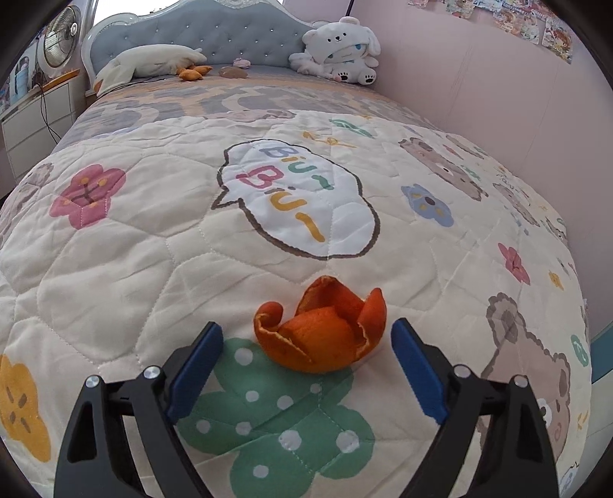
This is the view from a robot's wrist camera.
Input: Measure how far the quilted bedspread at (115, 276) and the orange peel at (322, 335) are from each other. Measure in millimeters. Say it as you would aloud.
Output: one hundred twenty-five millimetres
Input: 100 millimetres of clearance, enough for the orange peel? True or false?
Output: true
